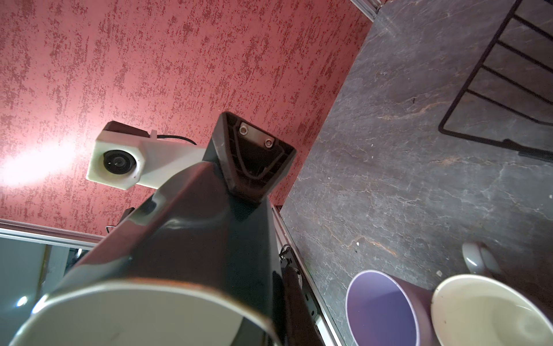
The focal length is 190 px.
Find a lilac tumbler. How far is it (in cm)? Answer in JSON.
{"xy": [386, 304], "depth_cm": 27.1}
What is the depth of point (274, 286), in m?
0.071
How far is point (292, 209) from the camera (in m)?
0.668
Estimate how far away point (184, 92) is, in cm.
57.9
